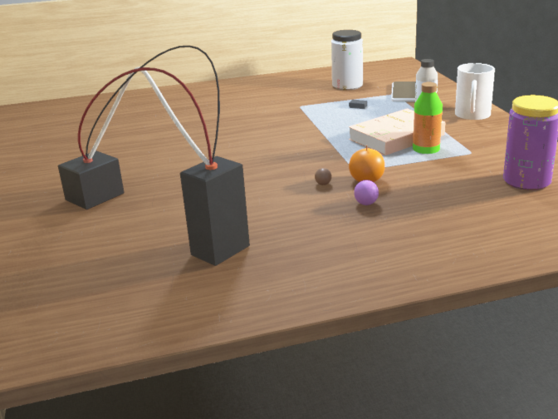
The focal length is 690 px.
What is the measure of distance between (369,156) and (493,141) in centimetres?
34.1

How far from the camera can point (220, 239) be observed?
1039 mm

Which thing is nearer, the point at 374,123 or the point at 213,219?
the point at 213,219

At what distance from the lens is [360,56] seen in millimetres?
1753

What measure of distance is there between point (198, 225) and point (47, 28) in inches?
38.57

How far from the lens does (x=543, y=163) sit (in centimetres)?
118.7

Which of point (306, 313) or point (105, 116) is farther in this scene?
point (105, 116)

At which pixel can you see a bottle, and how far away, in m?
(428, 120), 1.353 m

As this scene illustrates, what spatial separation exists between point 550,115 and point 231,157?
624 millimetres

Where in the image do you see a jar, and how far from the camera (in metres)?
(531, 142), 1.170 metres

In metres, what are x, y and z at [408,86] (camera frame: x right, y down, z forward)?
(0.333, -0.314, 1.755)

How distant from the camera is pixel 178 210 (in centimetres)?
122.3

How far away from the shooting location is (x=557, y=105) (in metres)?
1.157

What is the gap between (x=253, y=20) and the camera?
1.878 metres

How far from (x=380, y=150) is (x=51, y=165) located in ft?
2.213

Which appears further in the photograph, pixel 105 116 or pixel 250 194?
pixel 105 116

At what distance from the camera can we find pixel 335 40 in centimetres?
173.5

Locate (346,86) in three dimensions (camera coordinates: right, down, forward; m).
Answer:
(0.174, -0.318, 1.771)

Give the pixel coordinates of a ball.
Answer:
(323, 176)

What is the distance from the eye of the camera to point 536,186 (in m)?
1.206
